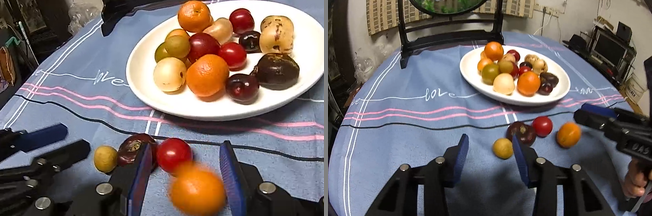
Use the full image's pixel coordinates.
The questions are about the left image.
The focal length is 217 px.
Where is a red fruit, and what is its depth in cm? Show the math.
Location: (174, 154)
Opposite edges: (158, 165), (187, 143)
Size in the image = sqrt((187 - 158)^2 + (165 - 143)^2) = 36 px
Physical size ≈ 3.0 cm
Distance = focal length * physical size / size in the image = 217 * 3.0 / 36 = 18.1 cm
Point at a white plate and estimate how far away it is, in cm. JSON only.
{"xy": [312, 81], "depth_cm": 16.5}
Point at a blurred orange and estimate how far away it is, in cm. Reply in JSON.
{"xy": [197, 191], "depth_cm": 13.1}
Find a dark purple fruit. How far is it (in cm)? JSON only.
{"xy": [131, 146], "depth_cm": 19.2}
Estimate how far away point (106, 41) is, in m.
0.44
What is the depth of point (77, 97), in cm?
30.3
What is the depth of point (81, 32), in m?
0.51
